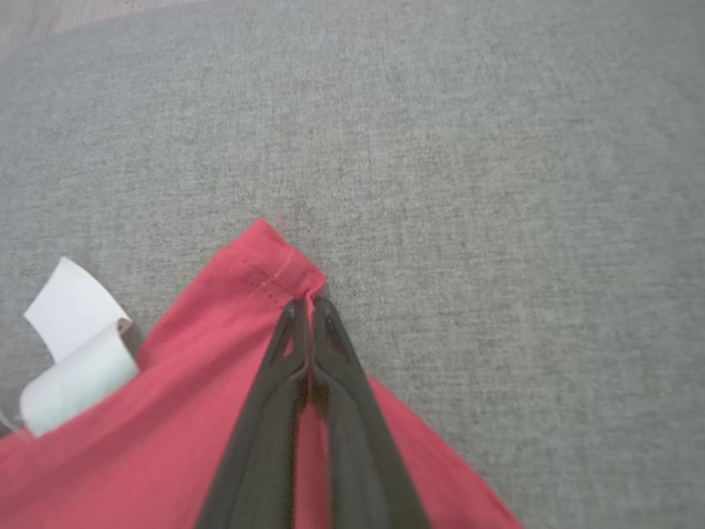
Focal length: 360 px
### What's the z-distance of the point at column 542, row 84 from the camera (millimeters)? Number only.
126

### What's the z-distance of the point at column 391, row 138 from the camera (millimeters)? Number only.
130

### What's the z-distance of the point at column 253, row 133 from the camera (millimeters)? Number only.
136

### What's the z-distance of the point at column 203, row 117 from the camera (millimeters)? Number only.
139

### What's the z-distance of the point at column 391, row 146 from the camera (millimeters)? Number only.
130

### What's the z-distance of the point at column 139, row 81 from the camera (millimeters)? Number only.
146

